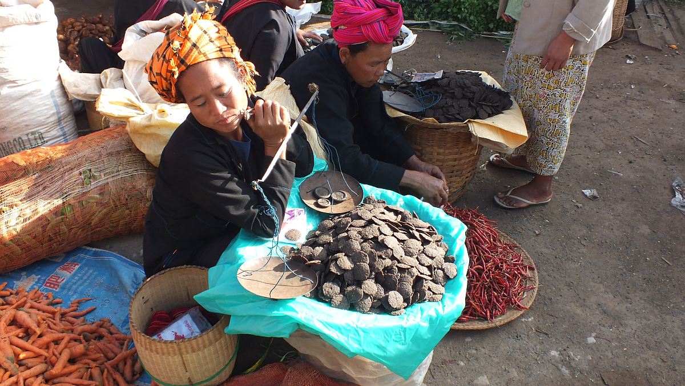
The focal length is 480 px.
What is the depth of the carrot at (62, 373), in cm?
209.4
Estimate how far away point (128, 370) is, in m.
2.14
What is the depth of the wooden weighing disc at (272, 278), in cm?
183.8
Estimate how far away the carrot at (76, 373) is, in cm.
211.3
